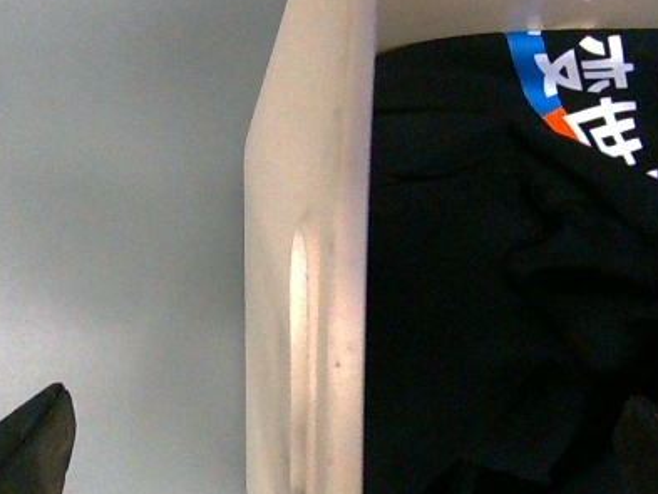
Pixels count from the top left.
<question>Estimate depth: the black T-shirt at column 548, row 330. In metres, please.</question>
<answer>0.293</answer>
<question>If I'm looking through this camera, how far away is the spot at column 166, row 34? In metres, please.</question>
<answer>0.292</answer>
